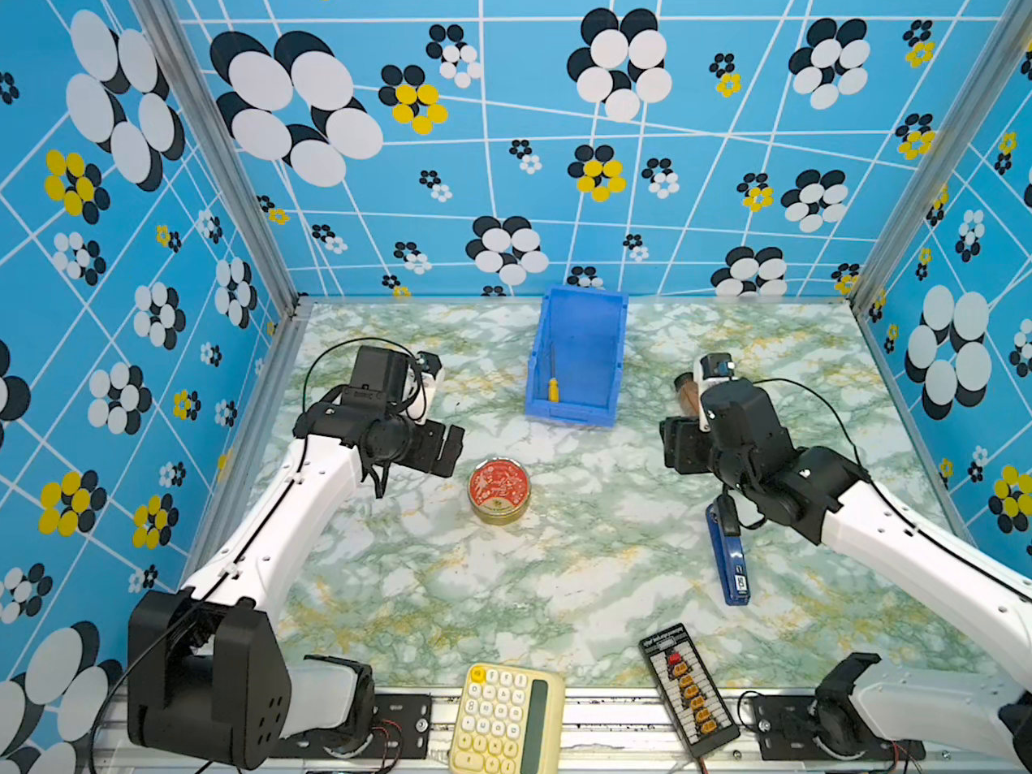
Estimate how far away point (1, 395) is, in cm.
62.1
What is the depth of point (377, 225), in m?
1.135
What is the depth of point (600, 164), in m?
1.039
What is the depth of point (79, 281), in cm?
71.5
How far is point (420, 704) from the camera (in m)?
0.763
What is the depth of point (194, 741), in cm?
41.5
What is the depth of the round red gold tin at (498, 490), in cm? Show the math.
Edge pixels: (475, 514), (522, 467)
Actual span ≈ 10.2 cm
Span in the image = sqrt((522 - 475)^2 + (514 - 467)^2) = 66 px
Focal length ≈ 600 px
Distance = focal length * actual span / span in the image = 600 * 10.2 / 66 = 92.7 cm
